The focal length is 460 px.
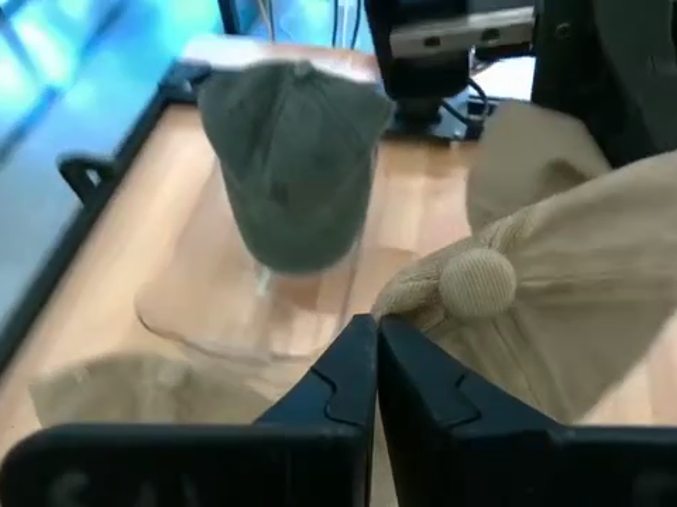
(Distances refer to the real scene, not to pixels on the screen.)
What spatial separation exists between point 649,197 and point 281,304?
1.349 ft

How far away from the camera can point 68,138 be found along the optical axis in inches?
77.55

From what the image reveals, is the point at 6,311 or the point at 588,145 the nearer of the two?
the point at 588,145

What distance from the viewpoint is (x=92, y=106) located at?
2.10m

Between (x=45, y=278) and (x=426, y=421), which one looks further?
(x=45, y=278)

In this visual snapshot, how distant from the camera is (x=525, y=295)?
4.37 inches

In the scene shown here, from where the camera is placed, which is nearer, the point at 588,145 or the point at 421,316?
the point at 421,316

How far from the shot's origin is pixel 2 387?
1.462 feet

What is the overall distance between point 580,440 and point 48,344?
552 mm

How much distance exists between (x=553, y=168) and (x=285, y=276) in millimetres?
385

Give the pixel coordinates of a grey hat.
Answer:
(291, 162)

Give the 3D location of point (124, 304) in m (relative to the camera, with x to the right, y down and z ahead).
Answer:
(-0.235, 0.057, 0.497)

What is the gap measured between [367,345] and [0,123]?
8.449 feet

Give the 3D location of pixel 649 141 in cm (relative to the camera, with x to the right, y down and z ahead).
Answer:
(8.6, -3.1, 12.6)

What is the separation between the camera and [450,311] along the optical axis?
0.341 feet

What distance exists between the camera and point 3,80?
224.3 cm

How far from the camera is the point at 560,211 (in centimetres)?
10.7

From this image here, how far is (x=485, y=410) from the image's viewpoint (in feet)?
0.20
